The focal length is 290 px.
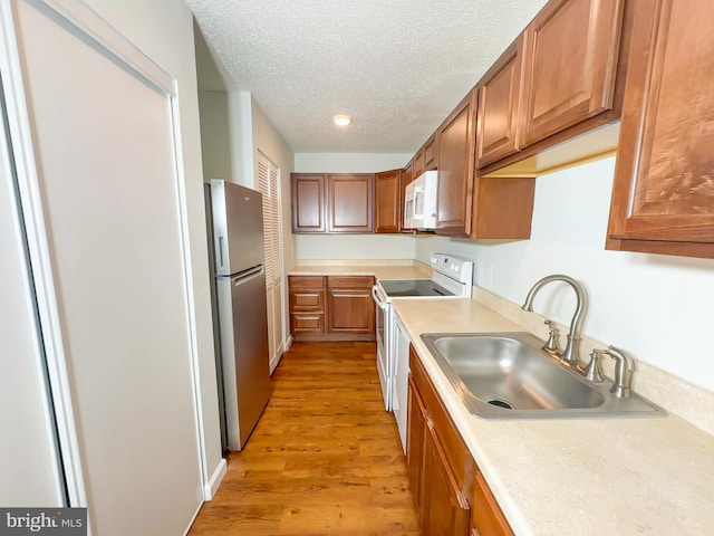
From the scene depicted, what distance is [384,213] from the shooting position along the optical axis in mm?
3633

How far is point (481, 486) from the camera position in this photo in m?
0.68

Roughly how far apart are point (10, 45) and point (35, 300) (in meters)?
0.57

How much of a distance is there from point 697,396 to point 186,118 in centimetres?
202

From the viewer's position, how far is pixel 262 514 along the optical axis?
1.45 m

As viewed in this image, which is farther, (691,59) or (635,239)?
(635,239)

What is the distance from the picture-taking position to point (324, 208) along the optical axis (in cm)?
367

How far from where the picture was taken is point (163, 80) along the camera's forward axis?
114 cm

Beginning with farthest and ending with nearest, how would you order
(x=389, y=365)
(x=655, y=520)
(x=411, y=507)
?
(x=389, y=365) → (x=411, y=507) → (x=655, y=520)

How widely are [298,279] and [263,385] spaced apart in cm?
145

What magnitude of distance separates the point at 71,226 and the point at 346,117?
2.25m

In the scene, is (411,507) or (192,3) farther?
(411,507)

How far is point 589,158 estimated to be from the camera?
114 centimetres

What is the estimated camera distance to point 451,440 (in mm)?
887

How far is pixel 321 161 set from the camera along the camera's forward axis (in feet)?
12.7

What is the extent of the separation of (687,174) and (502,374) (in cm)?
104

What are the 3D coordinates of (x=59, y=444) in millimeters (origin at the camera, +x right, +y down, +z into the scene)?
(-780, 464, 764)

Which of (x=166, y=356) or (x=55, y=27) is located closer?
(x=55, y=27)

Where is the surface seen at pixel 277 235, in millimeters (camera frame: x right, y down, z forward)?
(-833, -344, 3043)

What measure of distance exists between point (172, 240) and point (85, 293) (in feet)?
1.46

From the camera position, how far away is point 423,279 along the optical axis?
9.87 feet

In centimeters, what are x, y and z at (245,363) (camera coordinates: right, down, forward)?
(-72, 62, 189)

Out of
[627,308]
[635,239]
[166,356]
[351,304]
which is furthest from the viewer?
[351,304]
